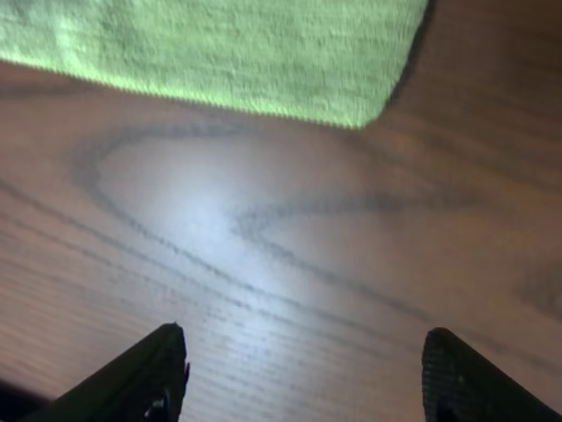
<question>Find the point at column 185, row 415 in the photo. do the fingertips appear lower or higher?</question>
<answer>The fingertips are higher in the photo.</answer>
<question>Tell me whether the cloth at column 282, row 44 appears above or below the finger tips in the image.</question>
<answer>In the image, the cloth at column 282, row 44 is above the finger tips.</answer>
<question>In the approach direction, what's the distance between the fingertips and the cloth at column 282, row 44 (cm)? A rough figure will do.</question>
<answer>13 cm or so.</answer>
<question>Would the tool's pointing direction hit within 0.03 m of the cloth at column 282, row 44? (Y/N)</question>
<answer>N.</answer>
